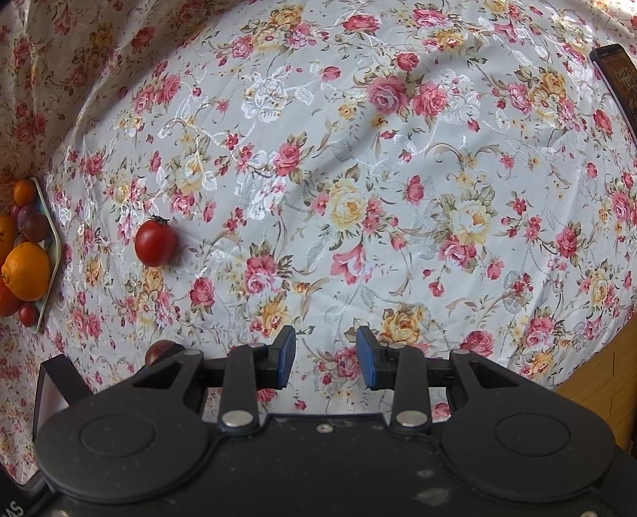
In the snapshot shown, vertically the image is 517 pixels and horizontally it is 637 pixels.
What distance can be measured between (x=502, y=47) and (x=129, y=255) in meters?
0.35

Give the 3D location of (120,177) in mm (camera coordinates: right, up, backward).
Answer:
(-181, 73, -207)

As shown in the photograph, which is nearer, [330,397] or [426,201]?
[426,201]

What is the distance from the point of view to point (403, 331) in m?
0.19

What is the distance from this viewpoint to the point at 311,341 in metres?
0.20

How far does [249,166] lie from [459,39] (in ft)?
0.59

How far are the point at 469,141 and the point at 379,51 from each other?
0.296 ft

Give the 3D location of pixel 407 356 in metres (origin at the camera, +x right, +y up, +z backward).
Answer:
(0.025, -0.030, -0.088)

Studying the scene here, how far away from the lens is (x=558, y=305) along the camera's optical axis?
0.17m

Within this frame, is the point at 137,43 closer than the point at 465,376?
No

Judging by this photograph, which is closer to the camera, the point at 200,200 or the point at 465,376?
the point at 465,376

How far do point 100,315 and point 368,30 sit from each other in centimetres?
34.3

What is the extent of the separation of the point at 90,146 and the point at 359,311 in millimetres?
292

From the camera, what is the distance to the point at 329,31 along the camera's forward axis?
0.574 feet

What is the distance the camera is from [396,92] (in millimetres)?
169

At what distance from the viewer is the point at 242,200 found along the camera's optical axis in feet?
0.64

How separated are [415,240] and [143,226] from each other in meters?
0.19

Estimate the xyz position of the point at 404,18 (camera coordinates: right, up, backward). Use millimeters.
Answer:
(59, 185, -165)

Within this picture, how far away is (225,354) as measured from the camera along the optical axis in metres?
0.21

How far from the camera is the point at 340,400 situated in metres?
0.20

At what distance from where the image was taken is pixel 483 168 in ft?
0.56

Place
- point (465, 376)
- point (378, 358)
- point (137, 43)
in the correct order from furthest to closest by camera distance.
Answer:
point (137, 43)
point (378, 358)
point (465, 376)

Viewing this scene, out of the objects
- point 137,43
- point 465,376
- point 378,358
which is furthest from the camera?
point 137,43
